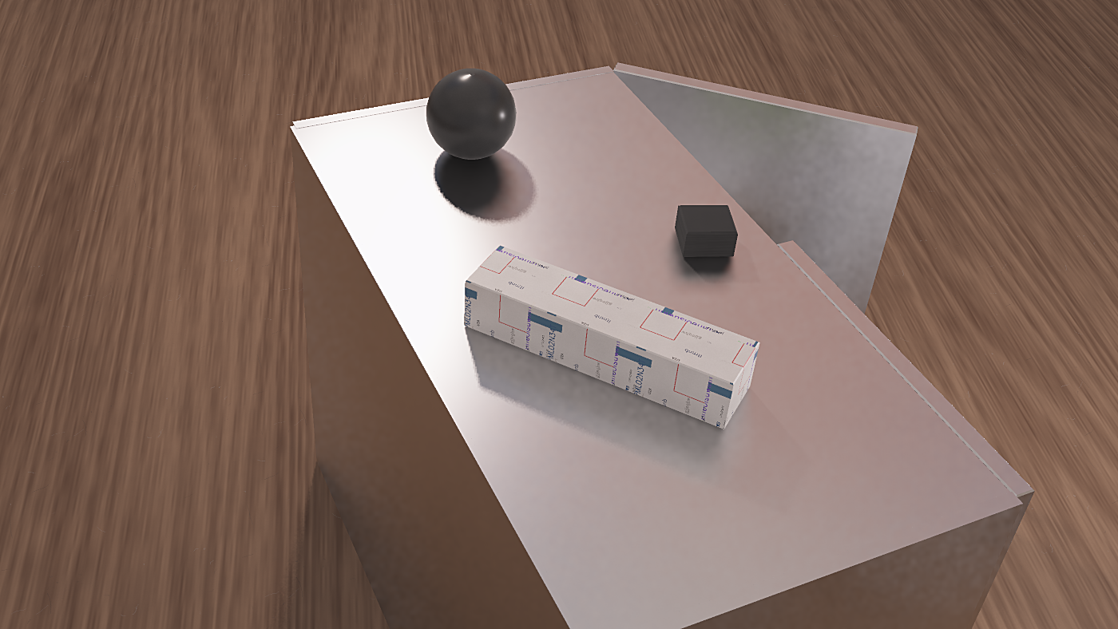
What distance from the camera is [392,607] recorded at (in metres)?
1.04

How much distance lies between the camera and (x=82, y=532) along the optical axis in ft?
3.71

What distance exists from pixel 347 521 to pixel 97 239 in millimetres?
532

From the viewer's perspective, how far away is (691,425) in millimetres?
759

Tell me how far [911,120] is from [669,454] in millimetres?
1174

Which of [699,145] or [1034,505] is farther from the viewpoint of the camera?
[1034,505]

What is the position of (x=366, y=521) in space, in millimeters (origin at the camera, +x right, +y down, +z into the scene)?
(-160, 172, 1062)

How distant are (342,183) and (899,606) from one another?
0.48 metres

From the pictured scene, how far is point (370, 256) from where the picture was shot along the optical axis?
0.86 metres

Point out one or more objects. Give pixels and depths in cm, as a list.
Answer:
- box [611, 335]: 75.8 cm
- ball [471, 113]: 91.1 cm

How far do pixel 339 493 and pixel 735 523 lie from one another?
1.745 feet

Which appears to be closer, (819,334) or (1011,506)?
(1011,506)

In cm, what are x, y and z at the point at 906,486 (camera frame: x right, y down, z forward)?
(19.9, 9.9, 73.2)

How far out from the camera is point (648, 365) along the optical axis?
756 mm

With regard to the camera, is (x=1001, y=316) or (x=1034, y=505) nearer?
(x=1034, y=505)

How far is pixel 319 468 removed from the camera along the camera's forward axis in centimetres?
120.9

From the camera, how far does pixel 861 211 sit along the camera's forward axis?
1.09 metres

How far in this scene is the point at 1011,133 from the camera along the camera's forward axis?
1.76 m
